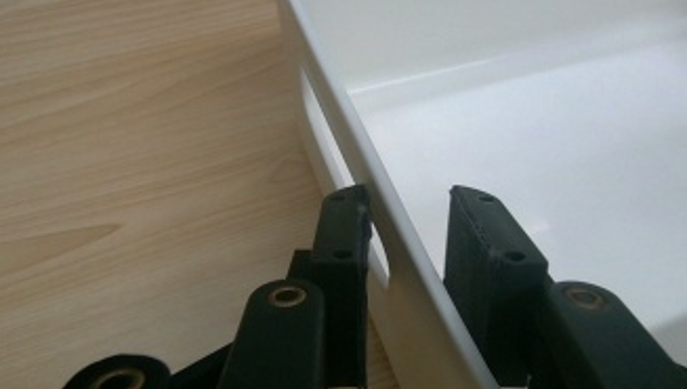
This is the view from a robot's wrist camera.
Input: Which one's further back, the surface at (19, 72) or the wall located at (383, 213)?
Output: the surface at (19, 72)
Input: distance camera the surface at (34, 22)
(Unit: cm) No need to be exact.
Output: around 26 cm
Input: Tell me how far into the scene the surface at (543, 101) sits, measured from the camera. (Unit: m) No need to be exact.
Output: around 0.23 m
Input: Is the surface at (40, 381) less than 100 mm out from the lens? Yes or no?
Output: no
